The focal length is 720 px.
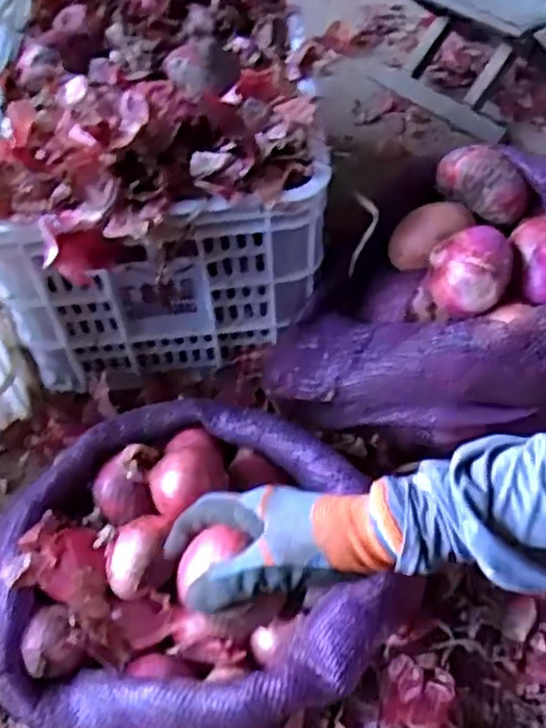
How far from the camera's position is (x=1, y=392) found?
30.58 inches

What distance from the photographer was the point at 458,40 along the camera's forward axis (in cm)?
129.0

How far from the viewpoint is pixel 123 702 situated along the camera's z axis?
59.6cm

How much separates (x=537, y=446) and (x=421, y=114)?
938 millimetres

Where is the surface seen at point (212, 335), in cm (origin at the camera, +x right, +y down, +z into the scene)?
(-6.9, -3.3, 81.8)

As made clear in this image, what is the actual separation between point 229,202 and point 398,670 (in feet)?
1.472

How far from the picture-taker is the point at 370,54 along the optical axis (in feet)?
4.362

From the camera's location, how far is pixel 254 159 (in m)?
0.666

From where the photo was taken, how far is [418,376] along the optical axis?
0.674 metres

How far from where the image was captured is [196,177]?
63.9cm

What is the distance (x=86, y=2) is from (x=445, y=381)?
0.632 m

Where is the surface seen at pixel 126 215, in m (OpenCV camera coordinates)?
(-0.130, -0.132, 0.636)

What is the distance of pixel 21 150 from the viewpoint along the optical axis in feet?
2.111

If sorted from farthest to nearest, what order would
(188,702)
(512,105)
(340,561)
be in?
(512,105)
(188,702)
(340,561)

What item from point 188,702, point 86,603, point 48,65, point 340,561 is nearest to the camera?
point 340,561

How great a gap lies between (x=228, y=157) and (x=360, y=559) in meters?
0.372

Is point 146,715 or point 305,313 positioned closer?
point 146,715

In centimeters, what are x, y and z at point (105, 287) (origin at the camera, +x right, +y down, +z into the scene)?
(-17.2, -7.9, 73.7)

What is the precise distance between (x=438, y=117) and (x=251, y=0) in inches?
18.21

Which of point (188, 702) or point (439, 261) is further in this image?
point (439, 261)

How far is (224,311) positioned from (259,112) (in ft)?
0.709

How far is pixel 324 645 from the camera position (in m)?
0.580
